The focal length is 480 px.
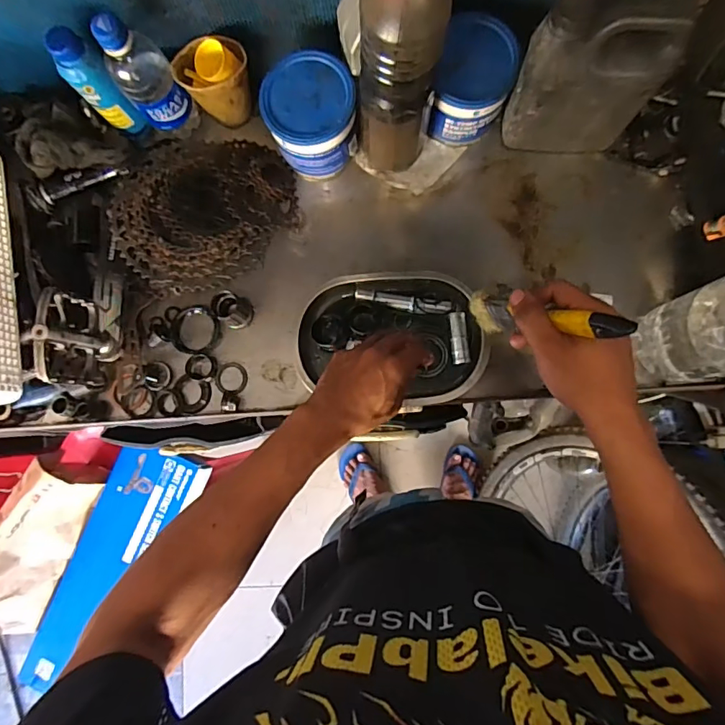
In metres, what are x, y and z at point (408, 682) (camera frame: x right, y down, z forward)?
(0.024, 0.171, 0.257)

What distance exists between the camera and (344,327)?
55.9 cm

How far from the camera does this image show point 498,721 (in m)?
0.22

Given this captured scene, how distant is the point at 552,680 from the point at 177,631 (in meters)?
0.27

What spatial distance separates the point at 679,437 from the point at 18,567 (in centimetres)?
137.4

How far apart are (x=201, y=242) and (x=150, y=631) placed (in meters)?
0.41

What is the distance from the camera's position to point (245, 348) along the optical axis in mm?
588

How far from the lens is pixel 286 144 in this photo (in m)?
0.53

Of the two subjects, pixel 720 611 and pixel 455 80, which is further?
pixel 455 80

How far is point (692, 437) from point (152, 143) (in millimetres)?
1197

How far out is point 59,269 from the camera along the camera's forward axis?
1.952 feet

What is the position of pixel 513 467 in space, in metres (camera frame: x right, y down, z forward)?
(0.381, 0.265, 1.217)

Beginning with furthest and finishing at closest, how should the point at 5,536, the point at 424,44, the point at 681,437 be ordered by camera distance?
the point at 681,437 → the point at 5,536 → the point at 424,44

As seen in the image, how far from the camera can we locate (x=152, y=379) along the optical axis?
0.59 meters

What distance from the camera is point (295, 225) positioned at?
0.60 meters

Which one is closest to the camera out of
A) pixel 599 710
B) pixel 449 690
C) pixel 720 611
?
pixel 599 710

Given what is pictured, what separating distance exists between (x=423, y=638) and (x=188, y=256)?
48.1 cm

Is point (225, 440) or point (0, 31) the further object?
point (225, 440)

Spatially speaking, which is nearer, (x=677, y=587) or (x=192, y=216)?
(x=677, y=587)

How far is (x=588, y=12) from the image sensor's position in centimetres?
40.4

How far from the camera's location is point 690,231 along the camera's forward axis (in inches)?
21.99

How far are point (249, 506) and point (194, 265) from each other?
1.031ft

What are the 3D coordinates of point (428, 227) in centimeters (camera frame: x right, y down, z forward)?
(8.1, -16.7, 59.5)
